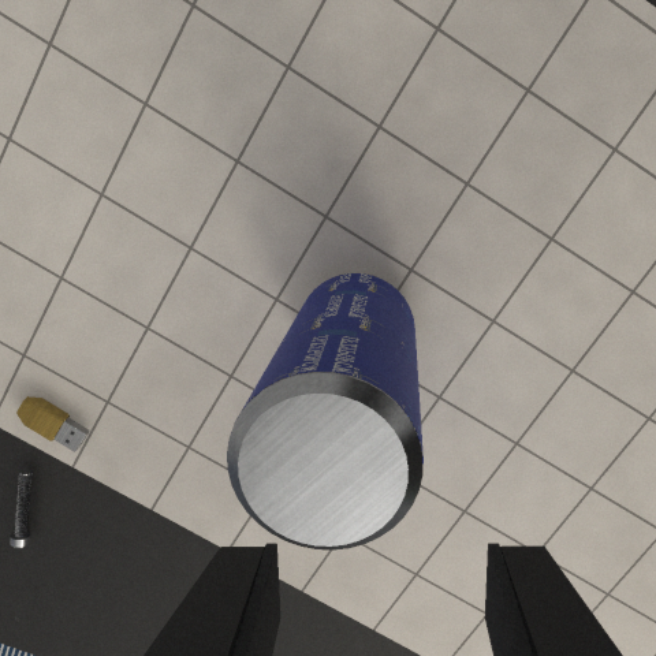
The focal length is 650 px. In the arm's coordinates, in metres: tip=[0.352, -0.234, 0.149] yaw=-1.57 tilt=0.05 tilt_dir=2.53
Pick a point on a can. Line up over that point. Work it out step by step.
Can: pixel (334, 421)
Going straight down, the gripper lands at: (396, 281)
Gap right in the picture ≈ -0.015 m
Gap up in the picture ≈ -0.007 m
Picture right, in the arm's axes = (cos(yaw), sin(yaw)) = (cos(-1.57), sin(-1.57)) = (0.001, -1.000)
Picture up, in the arm's axes = (-sin(yaw), cos(yaw)) = (1.000, 0.001)
Move = gap right × picture right + gap up × picture up = -0.015 × (0.001, -1.000) + (-0.007) × (1.000, 0.001) = (-0.007, 0.015) m
Target = tip + move = (0.352, -0.234) + (-0.007, 0.015) = (0.345, -0.219) m
Length of the move = √((-0.007)² + 0.015²) = 0.017 m
Lined up before the move (within 0.02 m)? 0.017 < 0.02, so yes
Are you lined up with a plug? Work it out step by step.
Plug: pixel (51, 422)
Going straight down, the gripper lands at: (396, 281)
Gap right in the picture ≈ -0.164 m
Gap up in the picture ≈ -0.069 m
Picture right, in the arm's axes = (cos(yaw), sin(yaw)) = (cos(-1.57), sin(-1.57)) = (0.001, -1.000)
Picture up, in the arm's axes = (-sin(yaw), cos(yaw)) = (1.000, 0.001)
Move = gap right × picture right + gap up × picture up = -0.164 × (0.001, -1.000) + (-0.069) × (1.000, 0.001) = (-0.069, 0.164) m
Target = tip + move = (0.352, -0.234) + (-0.069, 0.164) = (0.283, -0.070) m
Length of the move = √((-0.069)² + 0.164²) = 0.178 m
Lined up (within 0.02 m)? 0.178 ≥ 0.02, so no
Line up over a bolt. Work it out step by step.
Bolt: pixel (22, 510)
Going straight down, the gripper lands at: (396, 281)
Gap right in the picture ≈ -0.187 m
Gap up in the picture ≈ -0.118 m
Picture right, in the arm's axes = (cos(yaw), sin(yaw)) = (cos(-1.57), sin(-1.57)) = (0.001, -1.000)
Picture up, in the arm's axes = (-sin(yaw), cos(yaw)) = (1.000, 0.001)
Move = gap right × picture right + gap up × picture up = -0.187 × (0.001, -1.000) + (-0.118) × (1.000, 0.001) = (-0.118, 0.187) m
Target = tip + move = (0.352, -0.234) + (-0.118, 0.187) = (0.234, -0.047) m
Length of the move = √((-0.118)² + 0.187²) = 0.221 m
Lined up before the move (within 0.02 m)? 0.221 ≥ 0.02, so no
